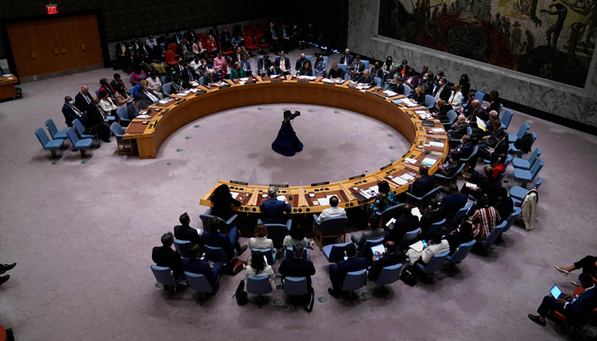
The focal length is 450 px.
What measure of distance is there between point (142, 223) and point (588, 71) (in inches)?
457

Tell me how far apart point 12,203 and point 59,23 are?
376 inches

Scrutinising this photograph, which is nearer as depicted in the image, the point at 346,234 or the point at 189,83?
the point at 346,234

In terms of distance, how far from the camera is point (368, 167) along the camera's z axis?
10.4 meters

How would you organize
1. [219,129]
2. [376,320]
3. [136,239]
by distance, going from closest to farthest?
[376,320] < [136,239] < [219,129]

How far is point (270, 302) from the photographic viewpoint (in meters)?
6.64

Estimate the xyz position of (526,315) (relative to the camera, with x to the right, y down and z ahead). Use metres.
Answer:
(3.28, 2.09, 6.41)

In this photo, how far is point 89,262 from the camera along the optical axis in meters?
7.41

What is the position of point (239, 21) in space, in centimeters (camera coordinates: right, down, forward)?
(-269, -675, 2023)

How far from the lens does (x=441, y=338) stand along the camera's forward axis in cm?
607

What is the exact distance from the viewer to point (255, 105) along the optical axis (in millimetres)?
14133

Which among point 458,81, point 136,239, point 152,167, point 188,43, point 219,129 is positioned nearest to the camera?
point 136,239

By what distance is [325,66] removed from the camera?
599 inches

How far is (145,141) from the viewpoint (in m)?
10.5

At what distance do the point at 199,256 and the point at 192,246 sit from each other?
82cm

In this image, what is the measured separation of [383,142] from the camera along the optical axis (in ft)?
38.4

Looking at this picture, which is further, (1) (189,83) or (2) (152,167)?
(1) (189,83)

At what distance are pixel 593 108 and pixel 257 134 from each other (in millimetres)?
8931

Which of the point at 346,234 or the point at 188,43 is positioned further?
the point at 188,43

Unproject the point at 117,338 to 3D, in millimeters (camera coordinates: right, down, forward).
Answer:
(-2453, 2280, 6035)

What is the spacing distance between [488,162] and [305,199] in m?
4.65

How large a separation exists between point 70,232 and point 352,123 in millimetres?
7825

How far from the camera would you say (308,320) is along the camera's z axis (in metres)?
6.33
